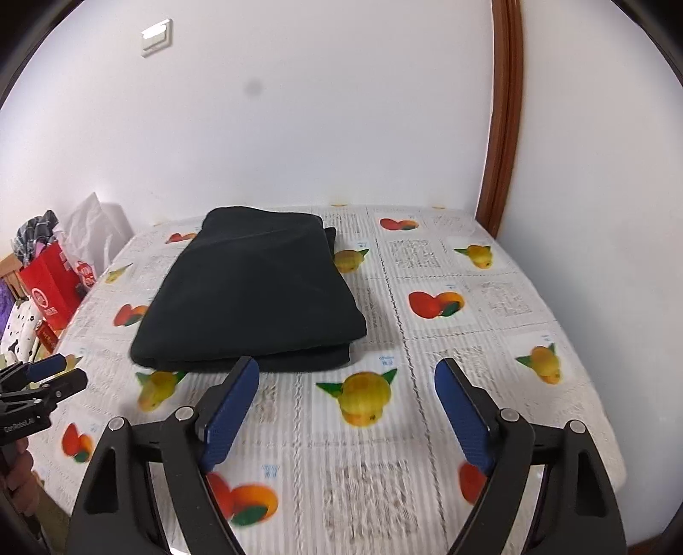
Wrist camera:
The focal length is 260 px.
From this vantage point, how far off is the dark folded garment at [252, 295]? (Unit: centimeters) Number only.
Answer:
29.2
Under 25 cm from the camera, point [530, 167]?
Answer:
No
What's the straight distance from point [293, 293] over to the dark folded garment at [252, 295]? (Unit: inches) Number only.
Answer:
1.9
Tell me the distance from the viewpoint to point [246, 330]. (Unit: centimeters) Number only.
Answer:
26.4
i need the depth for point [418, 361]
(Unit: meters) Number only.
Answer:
0.299
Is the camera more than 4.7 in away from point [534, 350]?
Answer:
Yes
